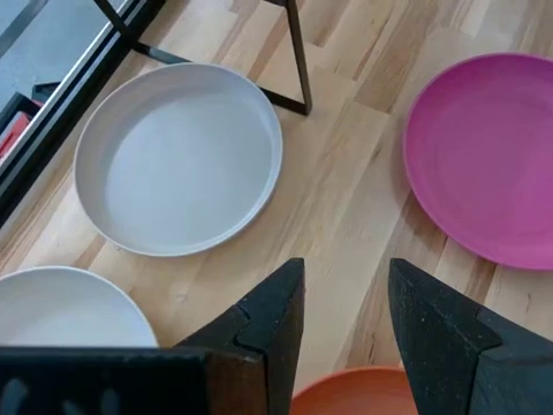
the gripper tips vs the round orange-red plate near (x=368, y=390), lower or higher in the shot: Higher.
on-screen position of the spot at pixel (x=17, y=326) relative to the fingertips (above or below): Below.
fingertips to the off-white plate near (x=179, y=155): 28.6 centimetres.
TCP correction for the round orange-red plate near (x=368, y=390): Right: 2.6 centimetres, down: 15.9 centimetres.
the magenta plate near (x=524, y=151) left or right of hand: Right.
